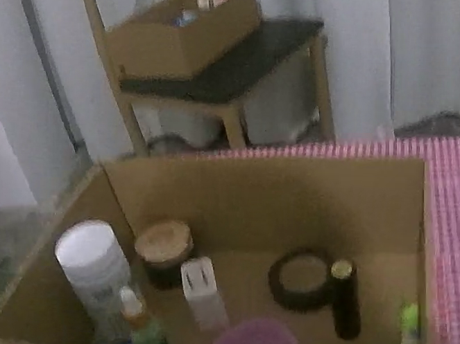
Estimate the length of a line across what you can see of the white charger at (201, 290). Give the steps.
Physical span ~ 6.6 cm
Opposite edges: (192, 259), (213, 330)
Span in the image = sqrt((213 - 192)**2 + (330 - 259)**2) = 74 px
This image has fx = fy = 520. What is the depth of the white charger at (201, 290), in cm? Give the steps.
Depth = focal length * physical span / span in the image = 520 * 6.6 / 74 = 46.4 cm
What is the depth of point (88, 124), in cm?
167.0
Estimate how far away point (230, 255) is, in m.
0.51
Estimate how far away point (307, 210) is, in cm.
46.6
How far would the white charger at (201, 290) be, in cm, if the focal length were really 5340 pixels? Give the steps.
Depth = focal length * physical span / span in the image = 5340 * 6.6 / 74 = 476.3 cm
